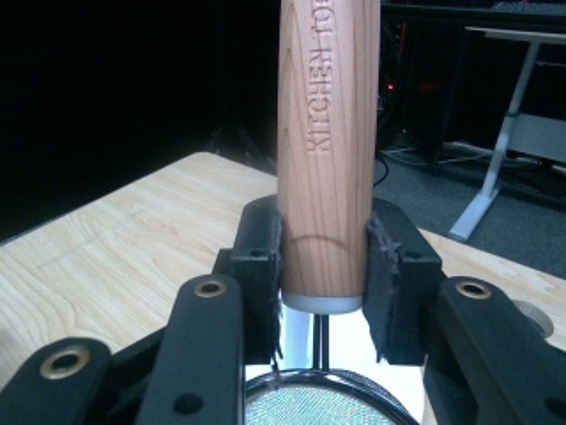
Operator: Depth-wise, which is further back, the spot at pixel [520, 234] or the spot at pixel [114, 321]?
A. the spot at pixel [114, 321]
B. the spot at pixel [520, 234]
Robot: B
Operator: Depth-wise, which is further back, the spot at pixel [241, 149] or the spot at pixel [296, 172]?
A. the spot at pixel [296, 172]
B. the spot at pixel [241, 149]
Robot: B
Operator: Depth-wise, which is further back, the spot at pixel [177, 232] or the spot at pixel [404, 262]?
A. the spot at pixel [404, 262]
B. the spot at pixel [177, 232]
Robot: B
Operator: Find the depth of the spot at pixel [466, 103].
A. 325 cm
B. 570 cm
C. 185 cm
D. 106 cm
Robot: C
